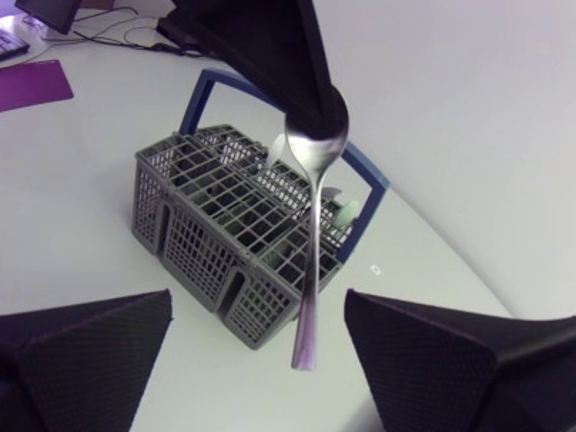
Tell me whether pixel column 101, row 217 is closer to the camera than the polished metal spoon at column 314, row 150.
no

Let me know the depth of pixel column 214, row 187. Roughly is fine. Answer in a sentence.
From the viewpoint of this photo, pixel column 214, row 187 is 31 centimeters away.

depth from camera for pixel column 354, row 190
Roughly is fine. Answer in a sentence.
The z-distance from the camera to pixel column 354, row 190 is 65 centimeters.

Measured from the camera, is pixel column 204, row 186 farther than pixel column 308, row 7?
yes

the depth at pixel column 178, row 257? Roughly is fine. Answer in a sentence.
Looking through the camera, pixel column 178, row 257 is about 33 centimeters away.

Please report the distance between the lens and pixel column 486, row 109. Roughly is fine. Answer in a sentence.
Pixel column 486, row 109 has a depth from the camera of 54 centimeters.

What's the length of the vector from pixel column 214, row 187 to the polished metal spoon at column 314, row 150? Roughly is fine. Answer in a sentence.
The distance of pixel column 214, row 187 from the polished metal spoon at column 314, row 150 is about 19 centimeters.

